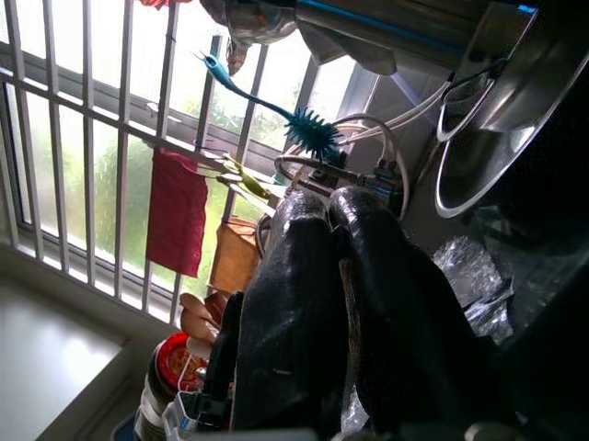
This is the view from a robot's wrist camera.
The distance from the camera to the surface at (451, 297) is 65 millimetres.
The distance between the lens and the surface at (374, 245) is 68 millimetres.
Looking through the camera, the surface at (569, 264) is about 138 millimetres away.
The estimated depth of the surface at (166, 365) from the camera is 996 millimetres.
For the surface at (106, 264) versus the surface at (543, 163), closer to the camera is the surface at (543, 163).
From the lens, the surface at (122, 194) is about 1021 millimetres away.
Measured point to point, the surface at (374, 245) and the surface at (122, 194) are 1070 millimetres apart.
